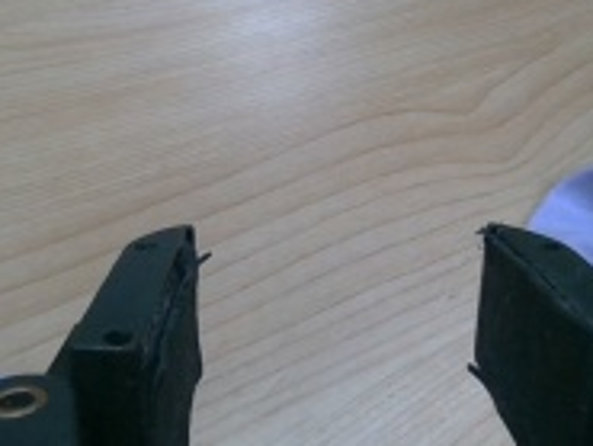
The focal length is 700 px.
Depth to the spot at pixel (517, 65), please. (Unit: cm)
27.6 cm.
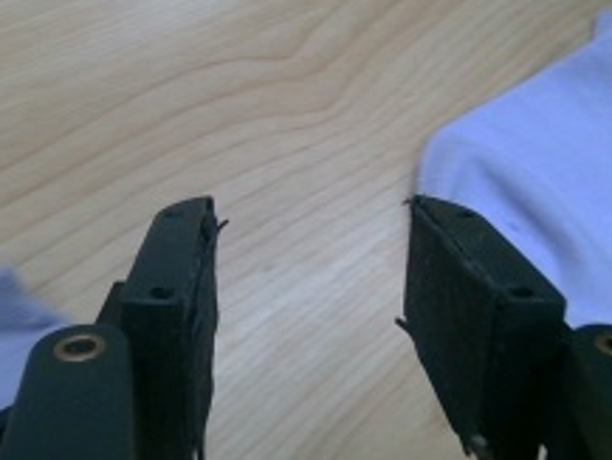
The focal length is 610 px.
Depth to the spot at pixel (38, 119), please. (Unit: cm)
18.2 cm.
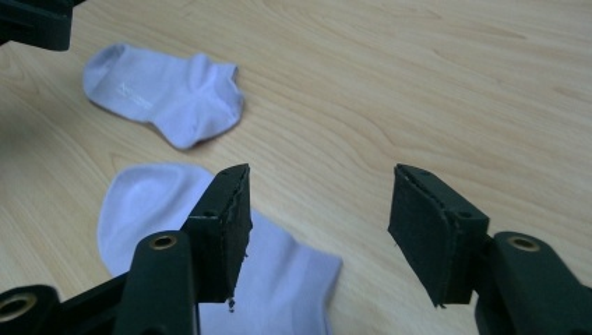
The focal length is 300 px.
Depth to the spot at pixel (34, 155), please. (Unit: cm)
24.4 cm.
